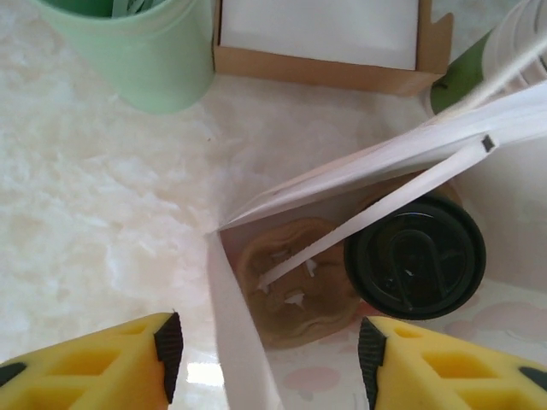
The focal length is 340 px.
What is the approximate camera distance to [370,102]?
348mm

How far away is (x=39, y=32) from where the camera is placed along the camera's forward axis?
0.31m

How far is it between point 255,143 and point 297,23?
12.5 cm

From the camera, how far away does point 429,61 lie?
0.32m

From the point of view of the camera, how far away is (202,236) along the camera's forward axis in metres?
0.32

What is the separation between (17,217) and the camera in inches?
11.95

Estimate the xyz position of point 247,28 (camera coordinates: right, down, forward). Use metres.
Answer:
(-0.020, -0.173, 0.322)

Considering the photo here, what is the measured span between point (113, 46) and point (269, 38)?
178mm

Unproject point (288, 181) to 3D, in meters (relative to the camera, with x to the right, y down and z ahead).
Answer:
(0.021, -0.026, 0.336)

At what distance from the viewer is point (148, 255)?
31.7 centimetres

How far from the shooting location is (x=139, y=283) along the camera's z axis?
0.32 meters

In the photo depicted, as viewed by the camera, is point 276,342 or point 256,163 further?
point 256,163

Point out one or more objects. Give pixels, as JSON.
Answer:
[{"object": "takeout coffee", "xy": [414, 256]}]

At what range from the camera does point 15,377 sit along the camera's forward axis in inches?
2.38

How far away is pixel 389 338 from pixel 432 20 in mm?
394

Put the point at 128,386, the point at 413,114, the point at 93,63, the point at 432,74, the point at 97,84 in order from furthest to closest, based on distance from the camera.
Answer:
the point at 413,114
the point at 97,84
the point at 432,74
the point at 93,63
the point at 128,386

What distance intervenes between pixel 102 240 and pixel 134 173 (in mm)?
69

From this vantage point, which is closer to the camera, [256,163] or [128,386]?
[128,386]
